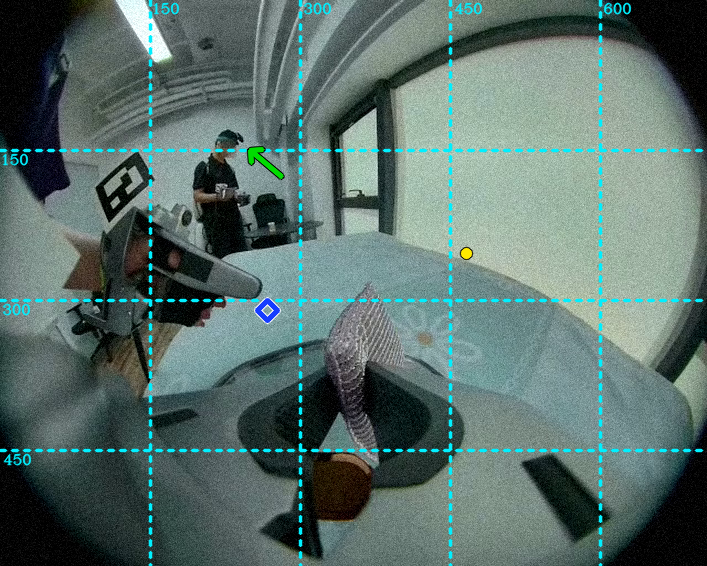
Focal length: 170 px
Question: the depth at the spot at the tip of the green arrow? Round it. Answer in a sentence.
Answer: Relative to the camera, the spot at the tip of the green arrow sits at a depth of 76 inches.

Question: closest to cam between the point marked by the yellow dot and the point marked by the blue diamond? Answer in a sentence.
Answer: Comparing the point marked by the yellow dot with the point marked by the blue diamond, the nearer to the camera is the point marked by the blue diamond.

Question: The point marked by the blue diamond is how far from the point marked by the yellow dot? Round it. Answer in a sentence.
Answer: From the point marked by the yellow dot to the point marked by the blue diamond it is 36 inches.

